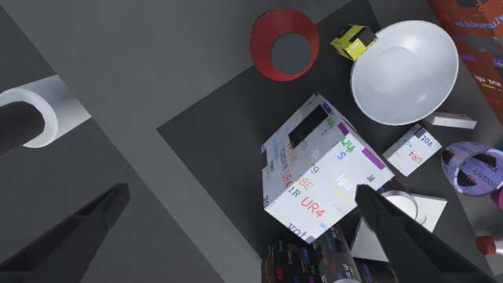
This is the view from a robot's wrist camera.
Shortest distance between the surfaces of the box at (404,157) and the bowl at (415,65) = 1.1 inches
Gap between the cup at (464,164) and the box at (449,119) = 0.8 inches
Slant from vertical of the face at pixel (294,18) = 25°
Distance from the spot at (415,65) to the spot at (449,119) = 3.5 inches
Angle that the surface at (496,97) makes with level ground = 90°
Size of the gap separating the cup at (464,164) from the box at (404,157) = 0.5 inches
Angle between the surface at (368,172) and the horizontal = 0°
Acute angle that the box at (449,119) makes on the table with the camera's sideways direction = 7°
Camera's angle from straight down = 23°
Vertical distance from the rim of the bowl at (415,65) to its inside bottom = 1.4 inches
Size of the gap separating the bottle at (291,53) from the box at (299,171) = 2.6 inches
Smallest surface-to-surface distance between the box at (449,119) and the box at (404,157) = 0.4 inches
